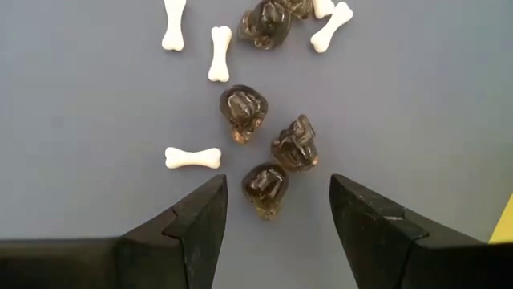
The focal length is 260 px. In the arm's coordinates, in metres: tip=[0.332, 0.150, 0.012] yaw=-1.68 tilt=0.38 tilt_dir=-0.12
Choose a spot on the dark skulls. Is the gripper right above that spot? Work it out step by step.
Dark skulls: at (265, 190)
Spot straight below the gripper: (280, 188)
Offset right in the image ≈ -0.006 m
Offset up in the image ≈ -0.001 m
Image right, in the arm's axes = (cos(yaw), sin(yaw)) = (cos(-1.68), sin(-1.68)) = (-0.109, -0.994)
Image up, in the arm's axes = (-sin(yaw), cos(yaw)) = (0.994, -0.109)
Move = offset right × image right + offset up × image up = -0.006 × (-0.109, -0.994) + (-0.001) × (0.994, -0.109) = (0.000, 0.006) m
Goal = tip + move = (0.332, 0.150) + (0.000, 0.006) = (0.332, 0.156) m
Distance to move = √(0.000² + 0.006²) = 0.006 m
Lined up (within 0.02 m)? 0.006 < 0.02, so yes
